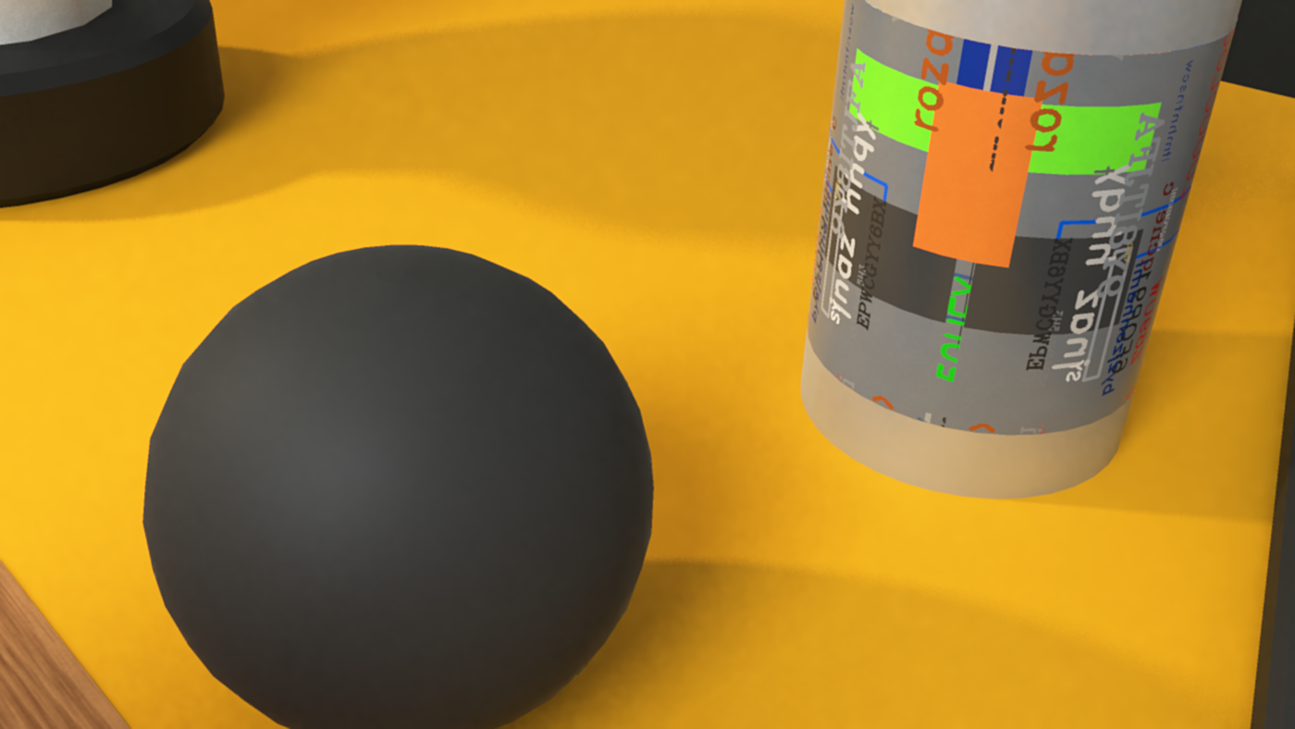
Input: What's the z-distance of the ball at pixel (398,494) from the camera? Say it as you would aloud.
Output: Six inches
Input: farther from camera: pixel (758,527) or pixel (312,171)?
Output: Pixel (312,171)
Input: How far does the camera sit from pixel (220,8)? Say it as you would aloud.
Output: Nineteen inches
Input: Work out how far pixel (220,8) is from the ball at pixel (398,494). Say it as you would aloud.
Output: Fifteen inches
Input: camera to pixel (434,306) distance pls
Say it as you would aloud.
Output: Seven inches
